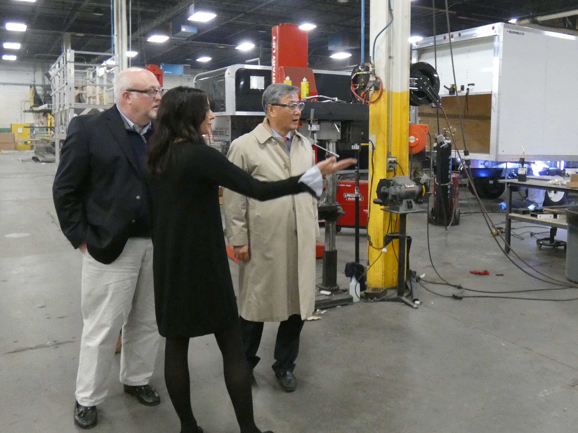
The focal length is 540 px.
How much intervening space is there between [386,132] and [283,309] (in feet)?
7.16

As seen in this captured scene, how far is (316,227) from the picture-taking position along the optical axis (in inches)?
123

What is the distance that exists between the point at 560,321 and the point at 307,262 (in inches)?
90.6

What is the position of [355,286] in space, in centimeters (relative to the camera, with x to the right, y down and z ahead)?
(56, 58, 447)

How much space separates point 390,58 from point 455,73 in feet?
15.7

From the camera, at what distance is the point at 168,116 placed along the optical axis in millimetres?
2154

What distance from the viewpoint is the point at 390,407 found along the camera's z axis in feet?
9.04

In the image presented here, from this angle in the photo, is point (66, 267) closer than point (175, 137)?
No

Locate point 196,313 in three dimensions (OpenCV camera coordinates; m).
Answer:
(-0.35, 0.38, 2.18)

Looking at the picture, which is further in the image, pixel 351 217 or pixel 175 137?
pixel 351 217

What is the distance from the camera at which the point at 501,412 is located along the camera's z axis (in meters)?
2.66

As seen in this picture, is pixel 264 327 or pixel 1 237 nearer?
pixel 264 327

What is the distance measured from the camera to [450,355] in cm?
337

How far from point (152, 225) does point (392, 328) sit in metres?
2.08

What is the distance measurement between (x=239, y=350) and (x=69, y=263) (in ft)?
14.0

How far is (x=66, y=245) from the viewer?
684 cm

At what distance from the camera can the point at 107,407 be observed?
9.49 feet

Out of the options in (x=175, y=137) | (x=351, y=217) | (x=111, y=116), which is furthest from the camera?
(x=351, y=217)

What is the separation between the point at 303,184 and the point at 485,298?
10.2ft

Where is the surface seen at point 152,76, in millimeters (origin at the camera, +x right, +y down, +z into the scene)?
(-632, -656, 2606)

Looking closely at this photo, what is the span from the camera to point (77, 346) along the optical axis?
12.2 feet

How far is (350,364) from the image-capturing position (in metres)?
3.29

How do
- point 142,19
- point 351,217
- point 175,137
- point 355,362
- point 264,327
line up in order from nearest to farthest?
point 175,137 → point 355,362 → point 264,327 → point 351,217 → point 142,19
